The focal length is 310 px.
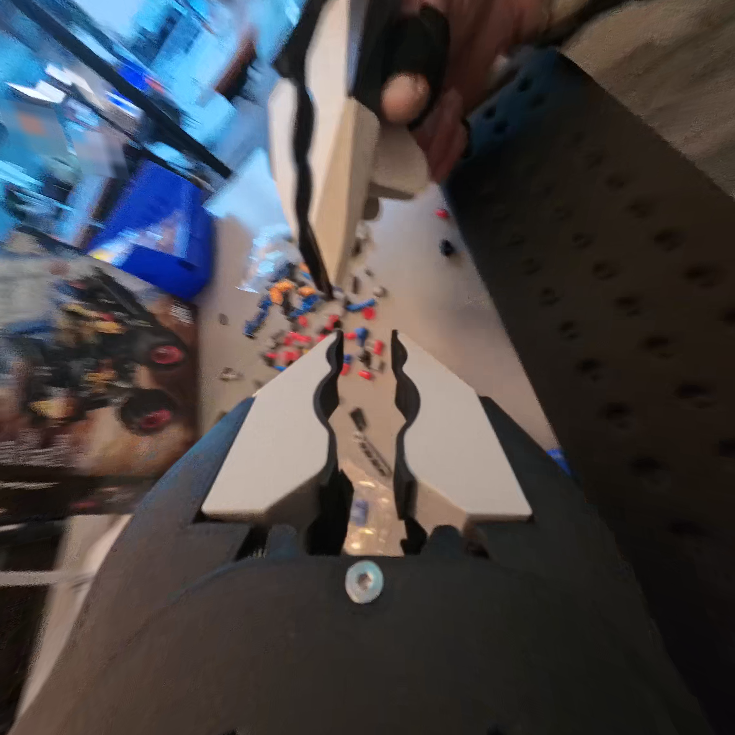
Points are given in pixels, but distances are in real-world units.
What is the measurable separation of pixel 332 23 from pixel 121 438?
0.32m

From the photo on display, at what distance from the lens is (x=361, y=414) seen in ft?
0.72

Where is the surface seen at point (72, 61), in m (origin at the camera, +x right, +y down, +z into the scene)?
(-2.106, -2.182, 2.201)

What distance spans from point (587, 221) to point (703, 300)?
0.06 meters

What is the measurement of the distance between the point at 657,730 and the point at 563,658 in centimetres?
1.0

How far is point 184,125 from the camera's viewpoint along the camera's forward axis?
3551 millimetres

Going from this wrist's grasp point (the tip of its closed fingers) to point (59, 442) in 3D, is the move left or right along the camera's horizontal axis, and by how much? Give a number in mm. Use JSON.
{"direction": "left", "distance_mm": 240}

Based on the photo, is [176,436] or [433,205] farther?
[176,436]

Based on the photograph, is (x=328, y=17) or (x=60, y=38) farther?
(x=60, y=38)

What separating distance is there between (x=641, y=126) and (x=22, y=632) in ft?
5.43

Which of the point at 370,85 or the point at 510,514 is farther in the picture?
the point at 370,85

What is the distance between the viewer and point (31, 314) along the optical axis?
0.894 feet

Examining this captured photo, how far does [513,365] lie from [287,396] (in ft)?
0.43

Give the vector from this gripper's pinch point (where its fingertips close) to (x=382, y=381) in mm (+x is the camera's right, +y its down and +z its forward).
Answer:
(11, 26, 69)

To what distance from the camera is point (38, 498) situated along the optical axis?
240mm

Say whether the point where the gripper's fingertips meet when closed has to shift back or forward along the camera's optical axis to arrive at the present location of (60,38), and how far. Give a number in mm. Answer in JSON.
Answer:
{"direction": "forward", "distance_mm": 775}

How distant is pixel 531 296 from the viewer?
0.16 metres

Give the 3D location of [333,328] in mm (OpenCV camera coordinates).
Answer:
(-29, -33, 264)

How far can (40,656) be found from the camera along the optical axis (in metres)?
0.39

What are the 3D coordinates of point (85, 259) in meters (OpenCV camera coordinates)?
(-0.317, -0.121, 0.346)

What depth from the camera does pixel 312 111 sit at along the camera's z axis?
0.456ft

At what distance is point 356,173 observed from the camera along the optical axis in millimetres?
116

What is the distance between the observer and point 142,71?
114.88 inches

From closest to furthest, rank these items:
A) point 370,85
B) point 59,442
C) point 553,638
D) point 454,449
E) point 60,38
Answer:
point 553,638
point 454,449
point 370,85
point 59,442
point 60,38

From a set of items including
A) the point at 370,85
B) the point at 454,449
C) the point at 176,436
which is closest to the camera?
the point at 454,449

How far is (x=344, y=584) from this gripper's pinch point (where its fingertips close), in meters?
0.11
